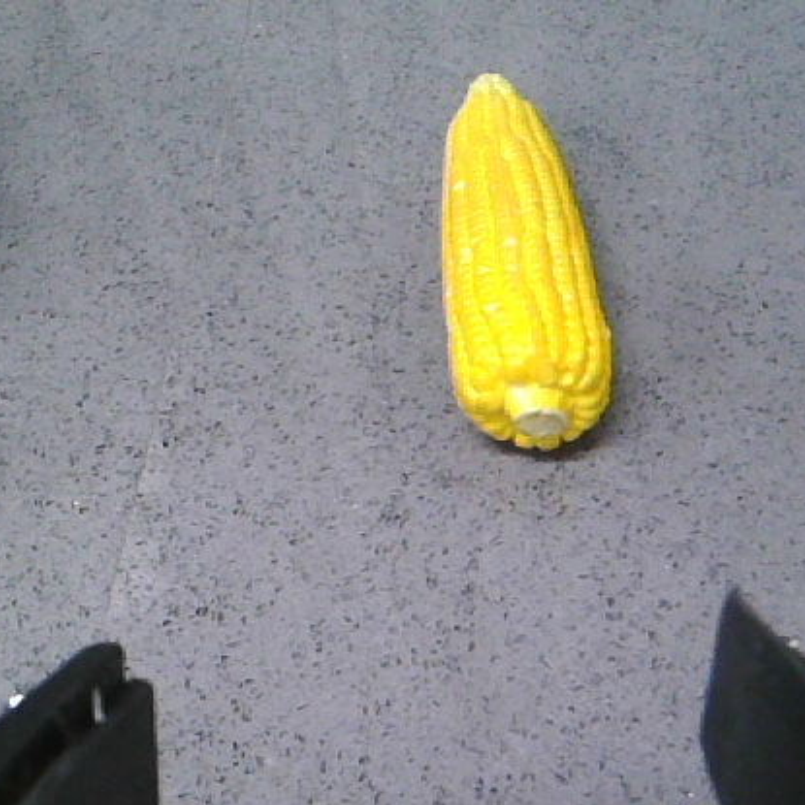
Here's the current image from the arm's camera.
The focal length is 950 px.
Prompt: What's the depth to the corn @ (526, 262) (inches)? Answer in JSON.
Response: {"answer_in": 12}

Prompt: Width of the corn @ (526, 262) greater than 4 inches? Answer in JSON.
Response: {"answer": false}

